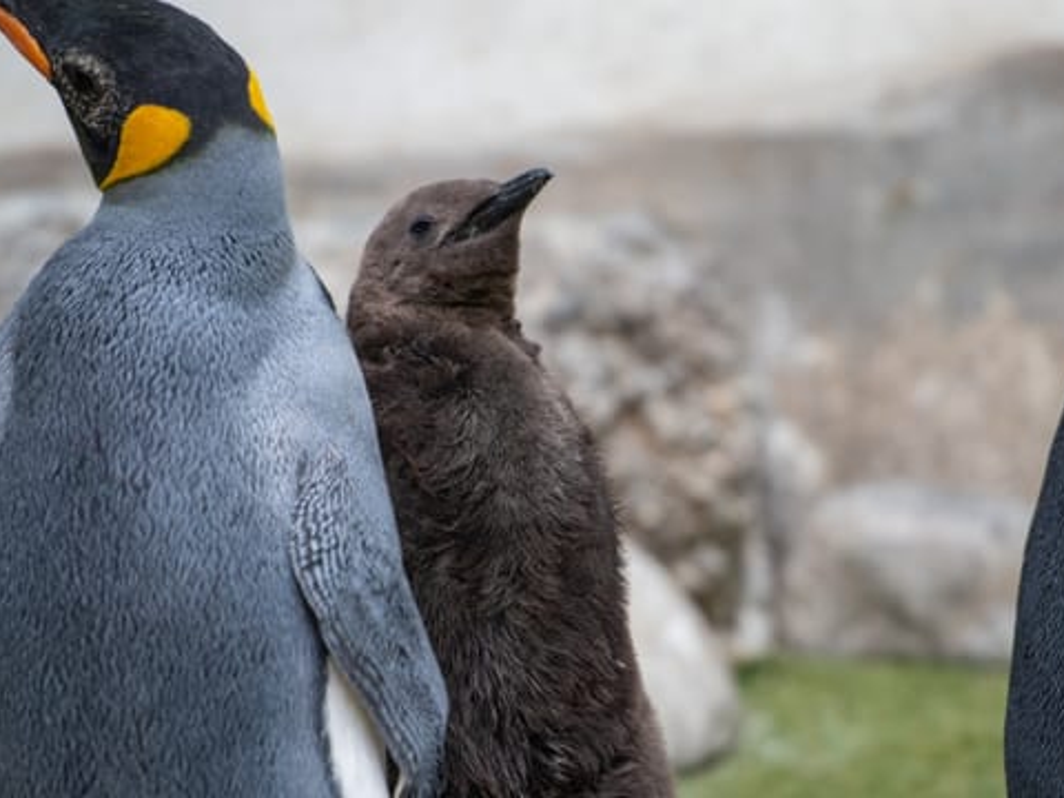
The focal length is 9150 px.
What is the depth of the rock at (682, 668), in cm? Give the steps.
Edge pixels: (628, 535), (702, 769)
Physical size ≈ 19.0 cm
Size in pixels = √((702 - 628)² + (769 - 535)²) = 245 px
Distance = focal length × physical size / size in pixels = 9150 × 19.0 / 245 = 709.6 cm
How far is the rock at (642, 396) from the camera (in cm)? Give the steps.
Edge pixels: (536, 217), (738, 621)
Physical size ≈ 43.4 cm
Size in pixels = √((738 - 536)² + (621 - 217)²) = 452 px
Distance = focal length × physical size / size in pixels = 9150 × 43.4 / 452 = 878.6 cm
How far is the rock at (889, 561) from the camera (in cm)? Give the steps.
Edge pixels: (786, 573), (1019, 573)
Physical size ≈ 21.6 cm
Size in pixels = 1019 - 786 = 233 px
Distance = focal length × physical size / size in pixels = 9150 × 21.6 / 233 = 848.2 cm
